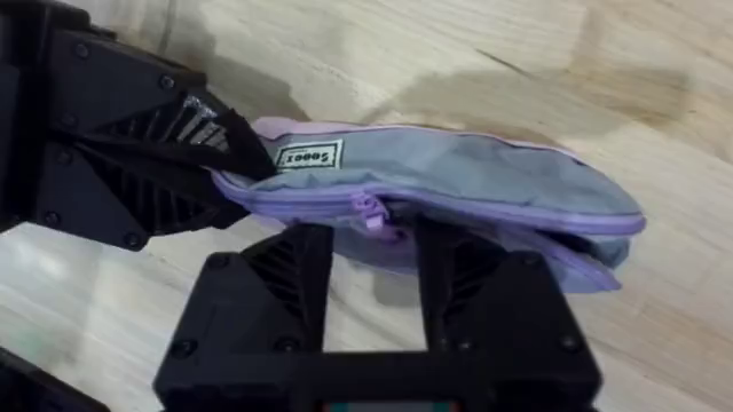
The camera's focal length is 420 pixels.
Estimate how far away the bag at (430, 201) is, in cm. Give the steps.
Actual size: about 20.3 cm
Edge pixels: (212, 175), (643, 227)
Size in pixels = sqrt((643 - 212)^2 + (227 - 175)^2) = 434 px
Depth = focal length * actual size / size in pixels = 420 * 20.3 / 434 = 19.6 cm
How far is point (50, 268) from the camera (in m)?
0.34
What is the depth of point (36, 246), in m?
0.34
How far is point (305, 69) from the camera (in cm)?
27.3
